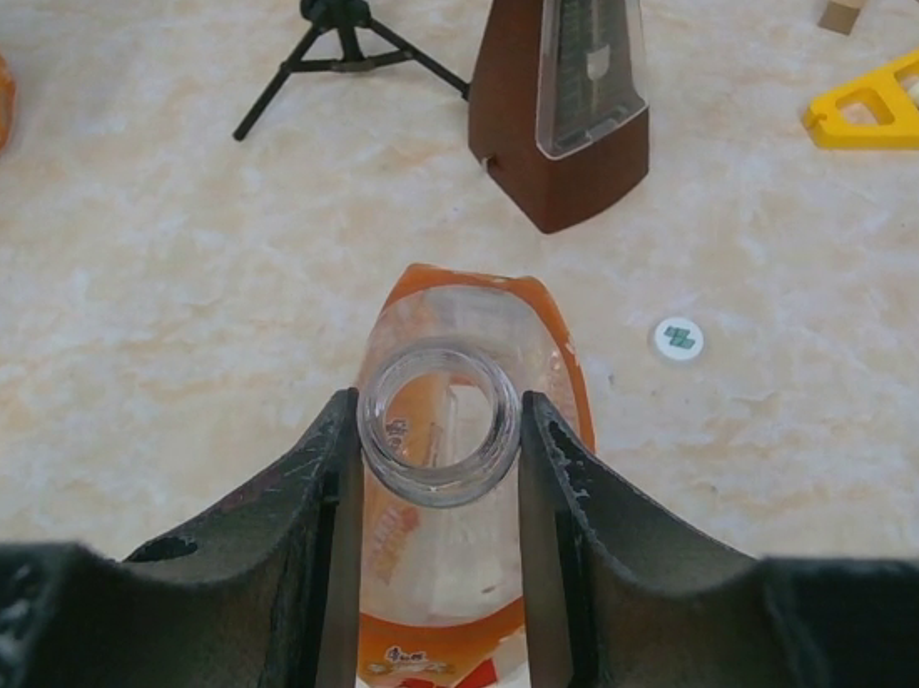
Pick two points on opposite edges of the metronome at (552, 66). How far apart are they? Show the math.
True size ≈ 9.9 cm
Edge pixels: (477, 66), (640, 66)
Apparent size = 640 − 477 = 163 px
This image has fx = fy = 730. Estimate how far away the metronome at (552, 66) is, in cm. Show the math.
Distance from the camera = focal length × true size / apparent size = 730 × 9.9 / 163 = 44.3 cm
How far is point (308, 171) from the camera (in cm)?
52.2
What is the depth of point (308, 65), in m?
0.54
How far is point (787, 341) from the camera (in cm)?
43.6
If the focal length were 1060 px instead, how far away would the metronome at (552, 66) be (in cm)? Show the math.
Distance from the camera = focal length × true size / apparent size = 1060 × 9.9 / 163 = 64.4 cm
